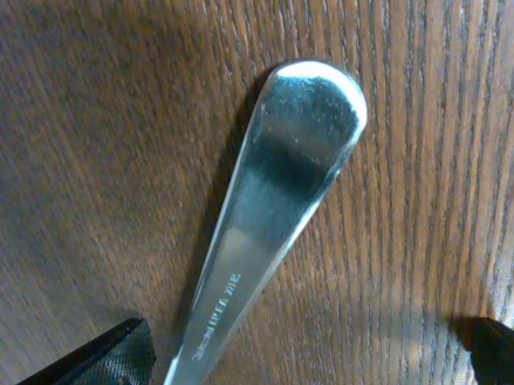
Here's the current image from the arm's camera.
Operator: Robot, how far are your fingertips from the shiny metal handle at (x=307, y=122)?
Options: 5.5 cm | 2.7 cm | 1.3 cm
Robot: 5.5 cm
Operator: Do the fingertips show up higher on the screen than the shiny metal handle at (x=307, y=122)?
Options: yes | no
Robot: no
